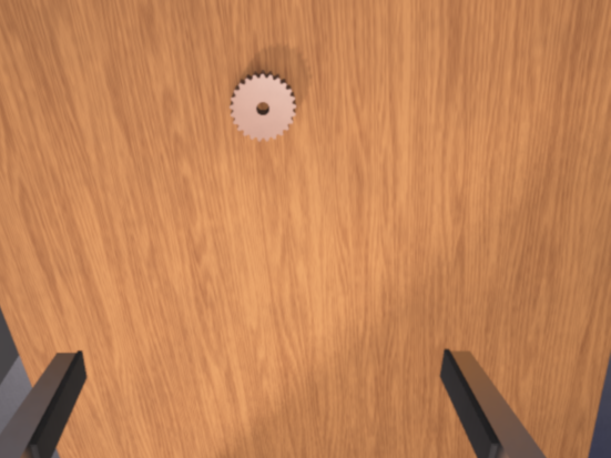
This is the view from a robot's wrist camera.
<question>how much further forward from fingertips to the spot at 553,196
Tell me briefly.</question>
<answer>Looks like 0.287 m.</answer>
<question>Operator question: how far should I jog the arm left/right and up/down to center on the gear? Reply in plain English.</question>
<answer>0.001 m to the left and 0.025 m up to line up with the gear.</answer>
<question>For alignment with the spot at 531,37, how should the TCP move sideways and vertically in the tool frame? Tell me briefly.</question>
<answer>Slide 0.180 m to the right and 0.060 m up.</answer>
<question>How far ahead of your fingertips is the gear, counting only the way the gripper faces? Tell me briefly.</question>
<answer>0.272 m ahead.</answer>
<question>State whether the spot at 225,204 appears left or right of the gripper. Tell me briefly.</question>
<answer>Easy: left.</answer>
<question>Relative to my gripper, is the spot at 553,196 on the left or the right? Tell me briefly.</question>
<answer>The answer is right.</answer>
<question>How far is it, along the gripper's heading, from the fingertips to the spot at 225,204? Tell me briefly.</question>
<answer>About 0.292 m, forward only.</answer>
